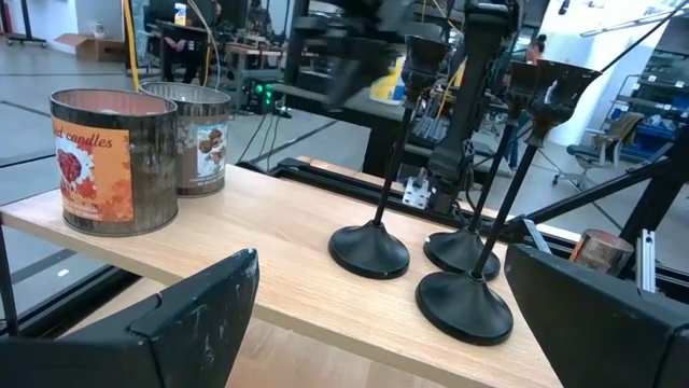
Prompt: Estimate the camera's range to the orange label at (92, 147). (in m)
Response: 0.215 metres.

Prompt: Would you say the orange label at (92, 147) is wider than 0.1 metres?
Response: No.

